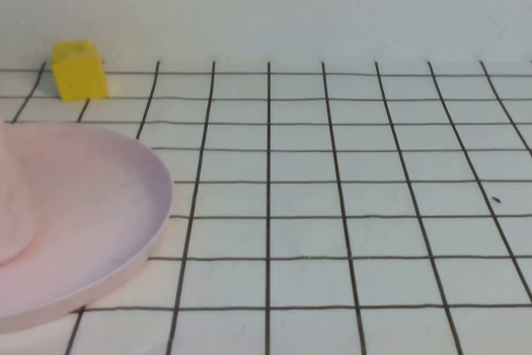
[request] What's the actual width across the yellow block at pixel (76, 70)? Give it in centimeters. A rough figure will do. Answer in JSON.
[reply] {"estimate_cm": 4}
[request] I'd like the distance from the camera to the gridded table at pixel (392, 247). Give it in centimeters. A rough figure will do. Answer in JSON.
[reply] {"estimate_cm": 41}
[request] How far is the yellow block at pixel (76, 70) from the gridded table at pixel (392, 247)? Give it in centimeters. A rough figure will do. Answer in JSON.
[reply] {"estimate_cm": 31}
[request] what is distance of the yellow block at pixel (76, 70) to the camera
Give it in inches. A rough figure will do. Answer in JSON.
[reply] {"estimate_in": 20}
